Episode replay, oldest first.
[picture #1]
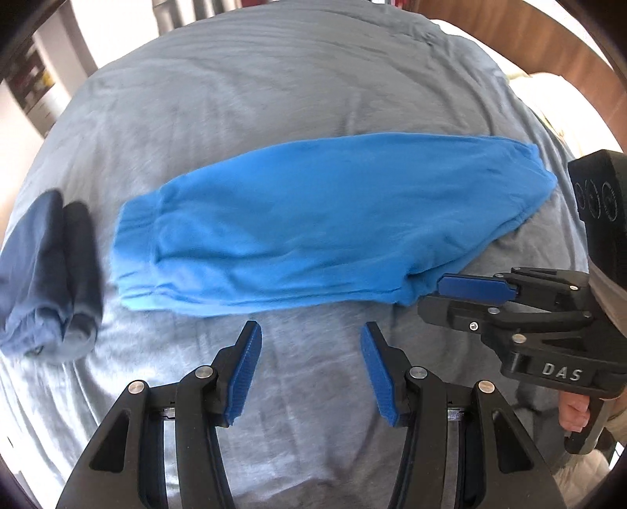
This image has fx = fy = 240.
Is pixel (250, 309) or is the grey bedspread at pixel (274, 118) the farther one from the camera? grey bedspread at pixel (274, 118)
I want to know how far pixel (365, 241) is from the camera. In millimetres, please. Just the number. 206
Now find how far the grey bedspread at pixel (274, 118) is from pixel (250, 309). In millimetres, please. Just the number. 247
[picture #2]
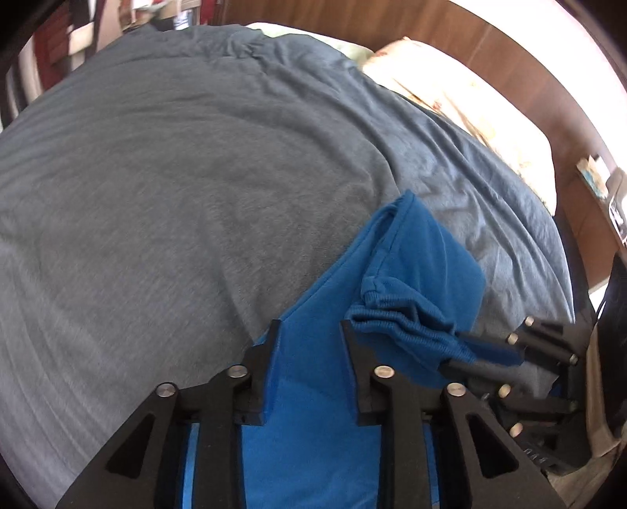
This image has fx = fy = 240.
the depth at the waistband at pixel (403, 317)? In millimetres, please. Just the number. 136
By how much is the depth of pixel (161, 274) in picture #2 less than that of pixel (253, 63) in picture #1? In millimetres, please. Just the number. 178
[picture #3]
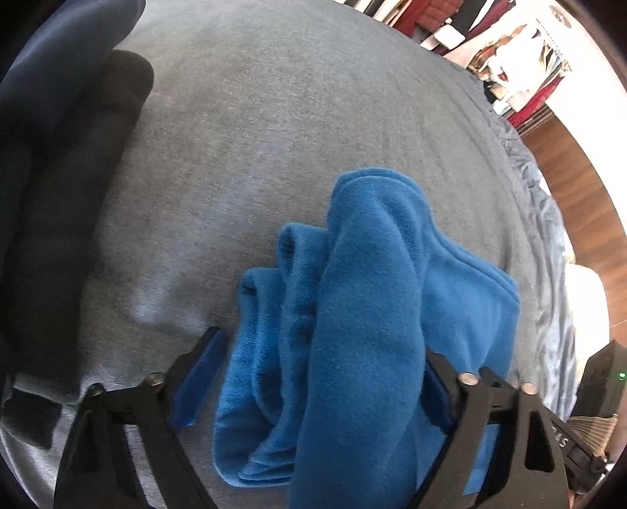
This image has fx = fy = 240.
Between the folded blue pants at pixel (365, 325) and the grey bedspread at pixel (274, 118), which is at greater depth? grey bedspread
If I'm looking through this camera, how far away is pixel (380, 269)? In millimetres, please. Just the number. 68
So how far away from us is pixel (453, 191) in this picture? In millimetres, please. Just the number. 186
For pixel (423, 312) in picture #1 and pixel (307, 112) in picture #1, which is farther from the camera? pixel (307, 112) in picture #1
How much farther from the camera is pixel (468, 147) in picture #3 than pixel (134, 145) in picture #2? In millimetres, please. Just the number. 66
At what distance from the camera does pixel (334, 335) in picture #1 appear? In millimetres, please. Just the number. 191
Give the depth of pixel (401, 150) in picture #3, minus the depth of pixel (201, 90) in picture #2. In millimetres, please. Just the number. -131
